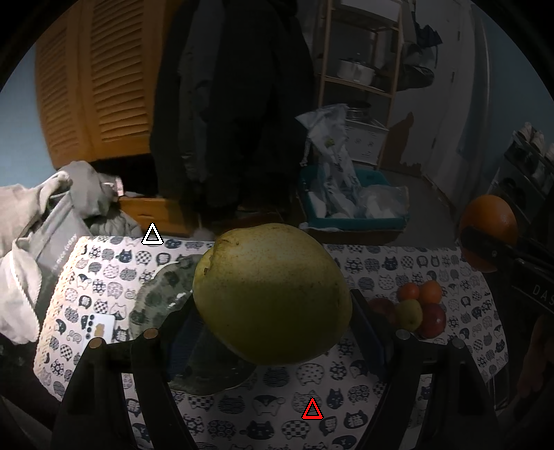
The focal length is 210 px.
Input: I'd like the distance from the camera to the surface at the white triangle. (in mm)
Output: 897 mm
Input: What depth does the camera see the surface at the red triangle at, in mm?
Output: 223 mm
